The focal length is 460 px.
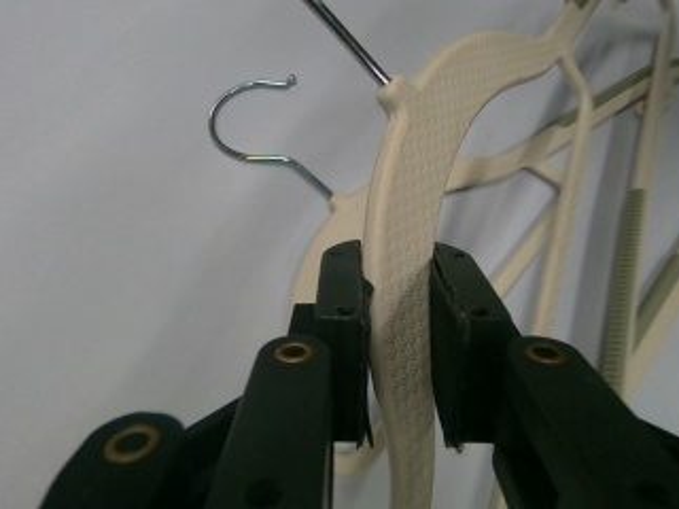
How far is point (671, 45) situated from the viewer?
24.2cm

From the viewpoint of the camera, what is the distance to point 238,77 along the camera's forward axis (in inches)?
8.66

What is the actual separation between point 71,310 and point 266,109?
11.7 cm

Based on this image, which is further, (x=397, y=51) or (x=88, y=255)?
(x=397, y=51)

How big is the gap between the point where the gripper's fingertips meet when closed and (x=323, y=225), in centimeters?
7.5

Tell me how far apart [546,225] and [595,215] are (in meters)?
0.02

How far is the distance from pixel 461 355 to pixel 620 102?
8.19 inches

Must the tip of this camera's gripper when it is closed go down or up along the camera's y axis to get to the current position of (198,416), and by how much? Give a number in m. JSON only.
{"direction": "down", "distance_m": 0.045}

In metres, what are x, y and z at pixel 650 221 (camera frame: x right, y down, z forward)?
(0.132, -0.014, 0.192)

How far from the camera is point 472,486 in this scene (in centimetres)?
14.3

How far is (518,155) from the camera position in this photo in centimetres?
20.3

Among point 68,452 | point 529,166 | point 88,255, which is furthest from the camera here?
point 529,166

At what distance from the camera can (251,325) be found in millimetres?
165

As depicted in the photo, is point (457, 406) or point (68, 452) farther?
point (68, 452)

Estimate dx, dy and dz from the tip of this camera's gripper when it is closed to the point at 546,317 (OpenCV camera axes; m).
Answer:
(0.066, 0.016, 0.058)

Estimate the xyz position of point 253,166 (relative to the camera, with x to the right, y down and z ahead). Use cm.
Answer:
(-3.6, -3.7, 19.7)

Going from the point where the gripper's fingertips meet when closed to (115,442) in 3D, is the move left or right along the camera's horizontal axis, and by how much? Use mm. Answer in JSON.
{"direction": "left", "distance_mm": 39}

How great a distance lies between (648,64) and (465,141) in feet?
0.38

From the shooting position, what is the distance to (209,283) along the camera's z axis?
0.564 ft

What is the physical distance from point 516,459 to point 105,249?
0.533ft

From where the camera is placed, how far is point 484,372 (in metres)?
0.07

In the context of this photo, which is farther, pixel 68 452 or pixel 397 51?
pixel 397 51

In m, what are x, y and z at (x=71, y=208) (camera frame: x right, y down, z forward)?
(-0.106, -0.018, 0.183)

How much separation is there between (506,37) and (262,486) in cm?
11.1

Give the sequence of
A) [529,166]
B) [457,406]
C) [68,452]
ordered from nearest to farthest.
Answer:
[457,406] → [68,452] → [529,166]

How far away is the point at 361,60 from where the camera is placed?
22.9cm

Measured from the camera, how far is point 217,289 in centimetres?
17.1
